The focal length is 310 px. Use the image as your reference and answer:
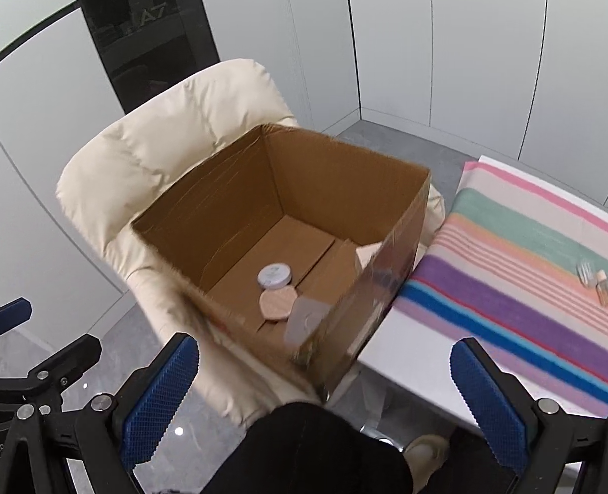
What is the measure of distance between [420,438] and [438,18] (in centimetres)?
146.3

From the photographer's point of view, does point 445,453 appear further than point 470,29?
No

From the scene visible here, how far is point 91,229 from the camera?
45.5cm

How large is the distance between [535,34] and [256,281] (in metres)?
1.24

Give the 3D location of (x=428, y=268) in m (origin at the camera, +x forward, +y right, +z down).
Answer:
(0.461, 0.195, 0.033)

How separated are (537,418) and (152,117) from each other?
666 millimetres

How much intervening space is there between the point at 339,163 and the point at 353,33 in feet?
4.14

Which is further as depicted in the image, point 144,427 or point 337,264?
point 337,264

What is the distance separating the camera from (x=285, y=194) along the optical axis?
1.944ft

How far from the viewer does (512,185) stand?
0.54 m

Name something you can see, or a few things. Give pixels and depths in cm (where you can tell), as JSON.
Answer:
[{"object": "round white tin", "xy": [274, 276], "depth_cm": 52.3}, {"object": "tan disc", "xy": [278, 304], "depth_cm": 49.3}, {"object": "translucent lid", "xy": [306, 325]}, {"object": "striped cloth", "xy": [548, 275], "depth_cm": 40.3}]

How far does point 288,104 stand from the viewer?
1.25m

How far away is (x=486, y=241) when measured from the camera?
47.0 centimetres

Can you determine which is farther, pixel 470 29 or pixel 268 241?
pixel 470 29

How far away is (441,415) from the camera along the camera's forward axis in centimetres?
34.8

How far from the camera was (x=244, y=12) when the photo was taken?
867 millimetres

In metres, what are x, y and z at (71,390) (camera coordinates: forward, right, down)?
(0.907, -0.959, 0.575)

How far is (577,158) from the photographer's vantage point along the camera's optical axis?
2.842 feet
